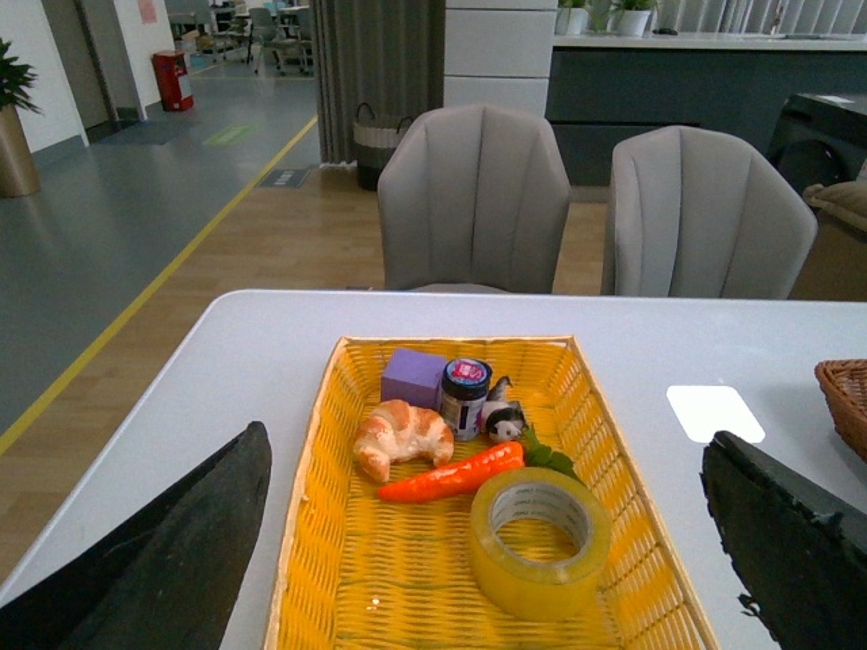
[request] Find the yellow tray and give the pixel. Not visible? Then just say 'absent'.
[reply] (309, 542)
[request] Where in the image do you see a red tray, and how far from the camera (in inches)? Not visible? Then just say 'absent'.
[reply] absent
